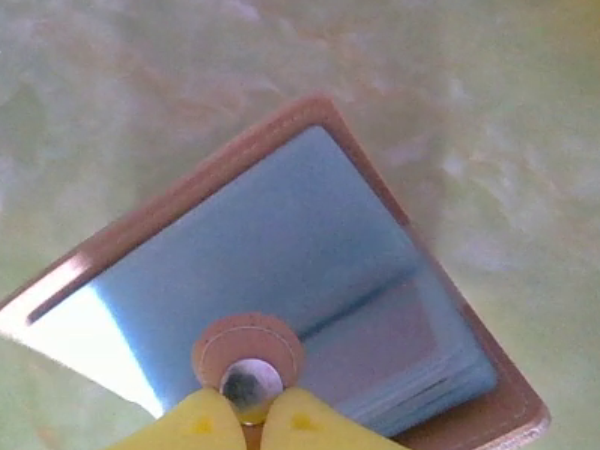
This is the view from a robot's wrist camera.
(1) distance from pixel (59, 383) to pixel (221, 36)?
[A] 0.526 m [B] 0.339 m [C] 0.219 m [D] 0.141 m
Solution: D
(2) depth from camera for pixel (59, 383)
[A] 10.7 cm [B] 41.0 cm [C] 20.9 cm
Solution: C
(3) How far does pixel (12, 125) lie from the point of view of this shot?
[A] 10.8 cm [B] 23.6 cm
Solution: B
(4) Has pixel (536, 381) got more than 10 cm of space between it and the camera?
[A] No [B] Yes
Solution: B
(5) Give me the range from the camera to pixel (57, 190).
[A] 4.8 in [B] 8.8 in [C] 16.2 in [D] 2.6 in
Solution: B
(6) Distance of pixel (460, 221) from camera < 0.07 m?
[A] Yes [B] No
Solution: B
